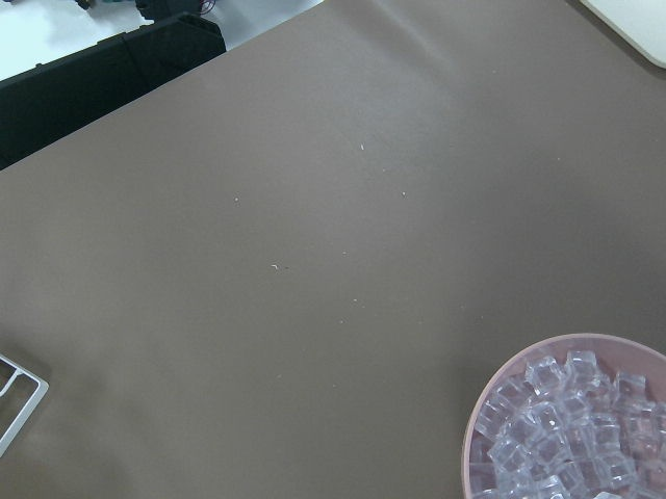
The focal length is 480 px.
* **the ice at pixel 544,373 aperture needed:** 25 millimetres.
